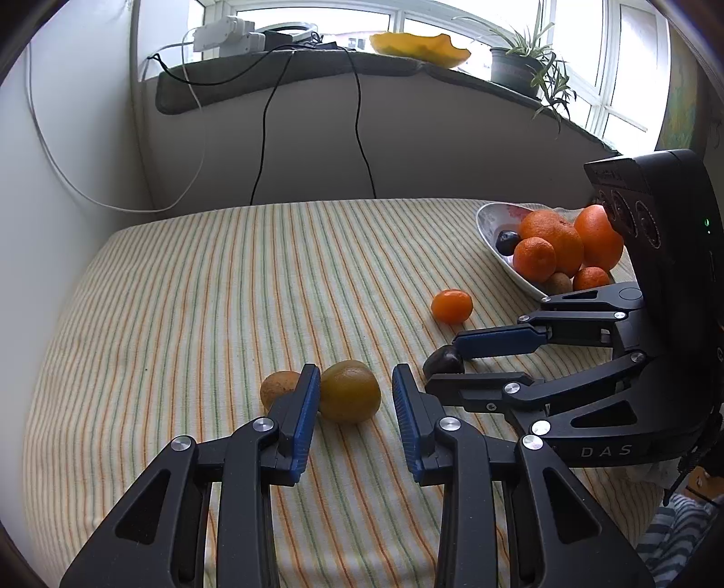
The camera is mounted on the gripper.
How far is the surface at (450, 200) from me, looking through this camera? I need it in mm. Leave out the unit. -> 338
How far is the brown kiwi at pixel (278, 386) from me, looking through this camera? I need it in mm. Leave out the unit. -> 126
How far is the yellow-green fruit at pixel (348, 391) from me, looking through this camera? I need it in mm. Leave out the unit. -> 124
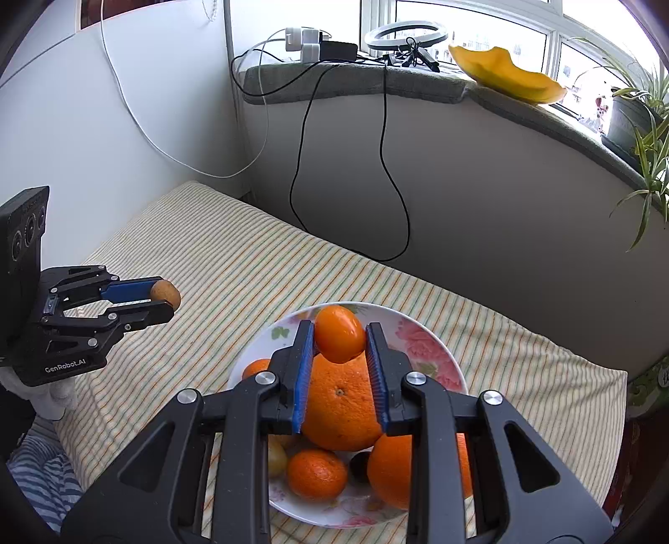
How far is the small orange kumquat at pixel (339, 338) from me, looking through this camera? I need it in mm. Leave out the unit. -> 109
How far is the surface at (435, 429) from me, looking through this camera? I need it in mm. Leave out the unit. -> 55
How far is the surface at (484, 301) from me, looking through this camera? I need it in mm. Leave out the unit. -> 439
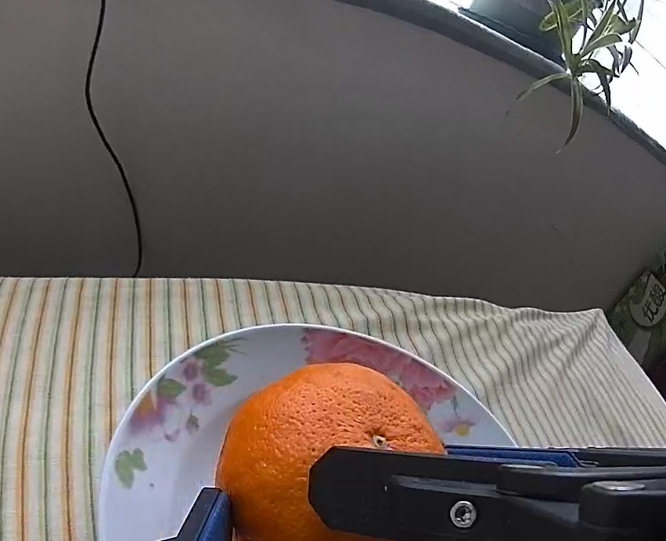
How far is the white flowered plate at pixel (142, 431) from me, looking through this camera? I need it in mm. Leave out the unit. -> 151
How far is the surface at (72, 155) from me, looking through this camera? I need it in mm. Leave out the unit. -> 355
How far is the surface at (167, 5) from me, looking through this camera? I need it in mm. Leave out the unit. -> 310
